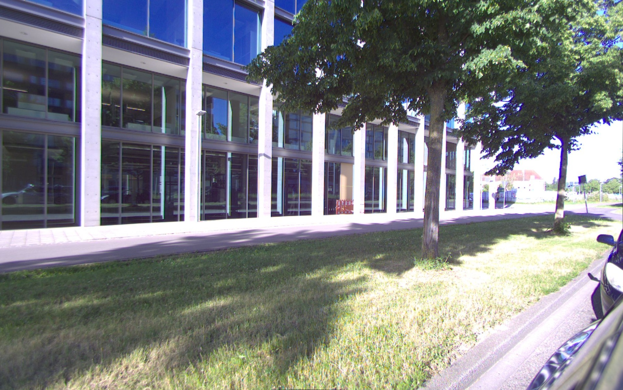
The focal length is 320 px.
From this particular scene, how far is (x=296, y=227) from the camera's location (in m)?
12.6

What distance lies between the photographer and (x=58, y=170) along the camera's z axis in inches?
496

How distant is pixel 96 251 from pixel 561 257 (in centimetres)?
1054

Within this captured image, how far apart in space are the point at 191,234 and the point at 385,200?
21292 millimetres

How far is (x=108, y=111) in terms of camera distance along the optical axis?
23.3 m

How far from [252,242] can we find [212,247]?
1.26 m

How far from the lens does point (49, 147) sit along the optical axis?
12.5m

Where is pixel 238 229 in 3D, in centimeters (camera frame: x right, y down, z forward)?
(-250, 133, 1167)

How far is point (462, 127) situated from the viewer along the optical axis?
555 inches

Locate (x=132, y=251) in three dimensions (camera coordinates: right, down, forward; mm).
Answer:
(-4154, 1376, 7670)

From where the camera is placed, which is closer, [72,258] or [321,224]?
[72,258]

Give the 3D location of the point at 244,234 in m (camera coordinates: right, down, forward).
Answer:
(-2.04, 1.36, 10.54)

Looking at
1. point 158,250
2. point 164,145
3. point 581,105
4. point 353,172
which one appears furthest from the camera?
point 353,172

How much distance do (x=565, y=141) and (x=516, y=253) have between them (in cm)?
816

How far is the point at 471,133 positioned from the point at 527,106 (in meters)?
3.48

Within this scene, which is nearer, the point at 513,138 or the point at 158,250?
the point at 158,250

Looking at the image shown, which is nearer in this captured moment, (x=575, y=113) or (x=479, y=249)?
(x=479, y=249)

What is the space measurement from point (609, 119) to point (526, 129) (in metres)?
5.23

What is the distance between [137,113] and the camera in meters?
23.7

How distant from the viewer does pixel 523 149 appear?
15.3 metres

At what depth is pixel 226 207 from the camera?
17145 mm

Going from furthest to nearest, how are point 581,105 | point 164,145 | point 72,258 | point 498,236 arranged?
1. point 164,145
2. point 581,105
3. point 498,236
4. point 72,258

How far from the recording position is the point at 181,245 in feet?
28.0
